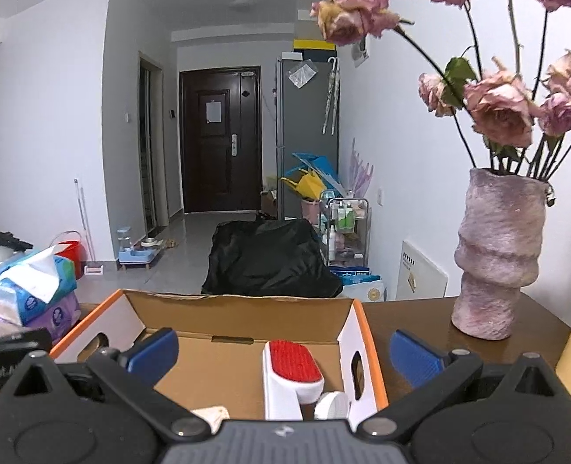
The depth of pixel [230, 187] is 185.8 inches.
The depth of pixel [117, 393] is 2.4 inches.
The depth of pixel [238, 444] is 1.9 inches.
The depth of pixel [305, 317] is 16.4 inches.
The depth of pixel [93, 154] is 91.7 inches.
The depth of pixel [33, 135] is 86.3 inches.
